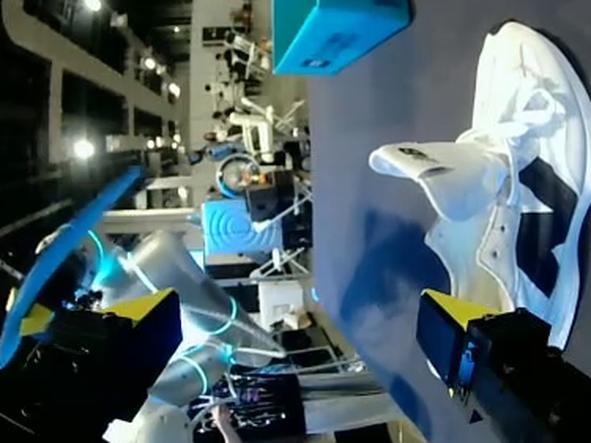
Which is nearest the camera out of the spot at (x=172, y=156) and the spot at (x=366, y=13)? The spot at (x=366, y=13)
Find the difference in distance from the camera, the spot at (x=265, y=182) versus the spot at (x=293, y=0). About 7.4 ft
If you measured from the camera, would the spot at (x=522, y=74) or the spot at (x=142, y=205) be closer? The spot at (x=522, y=74)
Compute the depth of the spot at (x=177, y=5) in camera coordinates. About 21.5 ft
